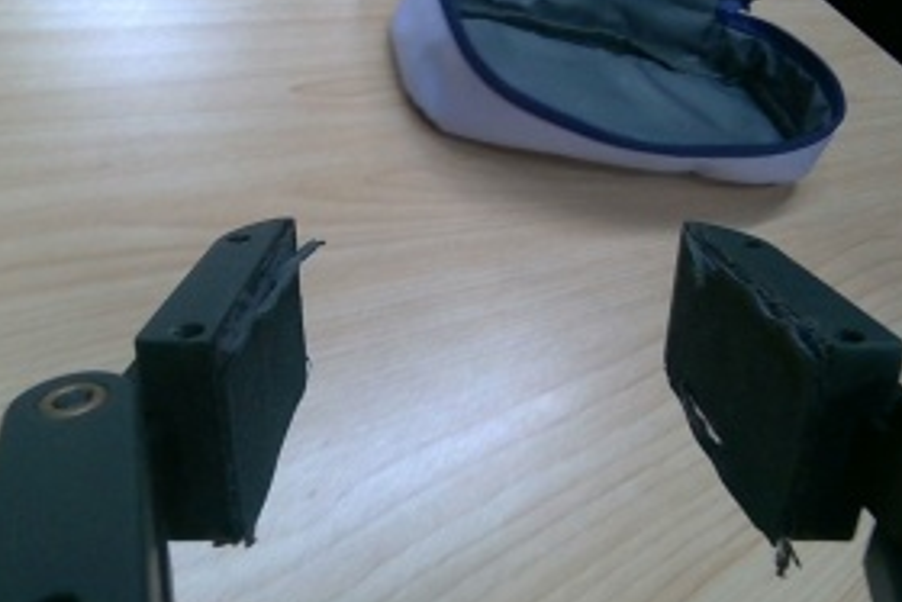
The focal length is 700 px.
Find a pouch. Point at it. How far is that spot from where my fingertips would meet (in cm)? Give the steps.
Where the fingertips would meet: at (507, 296), depth ~ 11.2 cm
Pouch: at (616, 69), depth ~ 36.6 cm
Forward = object depth - fingertip depth = 36.6 - 11.2 = 25.4 cm
Right of the fingertips ~ 8.0 cm
Down from the fingertips ~ -11.5 cm
Total distance = sqrt(forward**2 + right**2 + down**2) = sqrt(25.4**2 + 8.0**2 + (-11.5)**2) = 29.0 cm
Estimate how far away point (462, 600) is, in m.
0.185
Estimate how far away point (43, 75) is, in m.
0.251
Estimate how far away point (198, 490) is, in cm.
8.0
